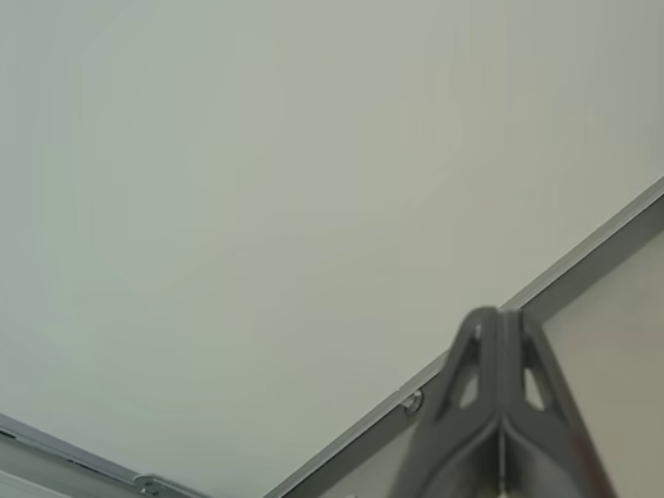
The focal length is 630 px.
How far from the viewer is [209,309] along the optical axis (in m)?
0.750

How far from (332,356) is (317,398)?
74 millimetres

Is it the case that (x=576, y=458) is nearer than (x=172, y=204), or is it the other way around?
(x=576, y=458)

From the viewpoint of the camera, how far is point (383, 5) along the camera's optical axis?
568 mm

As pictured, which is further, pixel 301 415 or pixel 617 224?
pixel 301 415

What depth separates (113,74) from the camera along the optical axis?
0.611 m

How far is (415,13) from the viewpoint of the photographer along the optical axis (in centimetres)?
56.9

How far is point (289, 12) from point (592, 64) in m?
0.286

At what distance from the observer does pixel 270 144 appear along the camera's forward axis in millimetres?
642

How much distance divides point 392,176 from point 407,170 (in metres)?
0.017

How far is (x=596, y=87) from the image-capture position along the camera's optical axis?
1.943 ft

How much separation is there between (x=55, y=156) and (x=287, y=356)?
1.054 feet

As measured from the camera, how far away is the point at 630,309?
665mm

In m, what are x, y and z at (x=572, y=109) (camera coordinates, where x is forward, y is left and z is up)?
(0.605, -0.240, 0.142)

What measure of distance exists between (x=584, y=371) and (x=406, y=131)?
1.103 ft

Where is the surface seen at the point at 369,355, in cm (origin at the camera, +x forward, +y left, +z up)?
(78.3, -4.7, -13.2)

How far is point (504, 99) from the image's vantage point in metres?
0.604

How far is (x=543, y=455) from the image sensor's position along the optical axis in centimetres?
7.0

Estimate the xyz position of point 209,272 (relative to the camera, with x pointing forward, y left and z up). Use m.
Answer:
(0.723, 0.127, -0.026)

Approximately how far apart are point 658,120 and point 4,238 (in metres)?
0.673

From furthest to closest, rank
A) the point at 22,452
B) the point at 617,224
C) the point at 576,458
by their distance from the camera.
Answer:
1. the point at 22,452
2. the point at 617,224
3. the point at 576,458

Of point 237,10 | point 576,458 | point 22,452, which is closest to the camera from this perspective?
point 576,458

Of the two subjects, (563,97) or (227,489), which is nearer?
(563,97)
